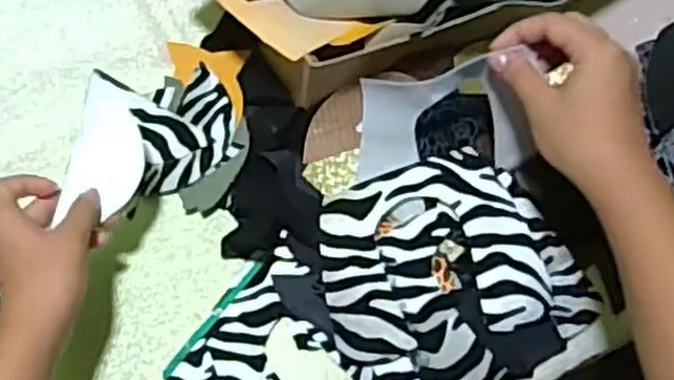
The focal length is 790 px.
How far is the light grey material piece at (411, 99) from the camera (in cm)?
54.2
